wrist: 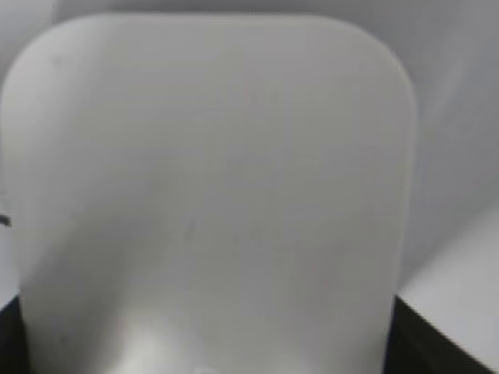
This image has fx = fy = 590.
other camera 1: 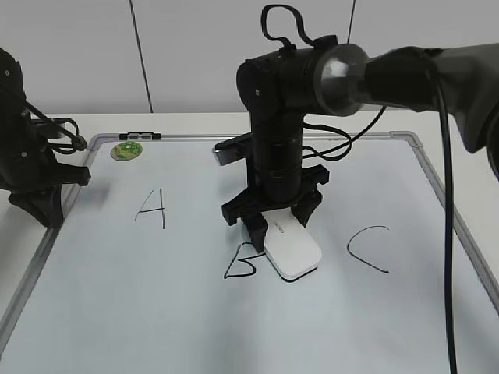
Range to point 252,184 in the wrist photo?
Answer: about 92 mm
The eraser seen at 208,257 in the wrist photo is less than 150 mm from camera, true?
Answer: yes
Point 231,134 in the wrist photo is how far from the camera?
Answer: about 90 mm
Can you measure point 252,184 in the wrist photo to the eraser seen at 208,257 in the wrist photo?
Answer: about 14 mm
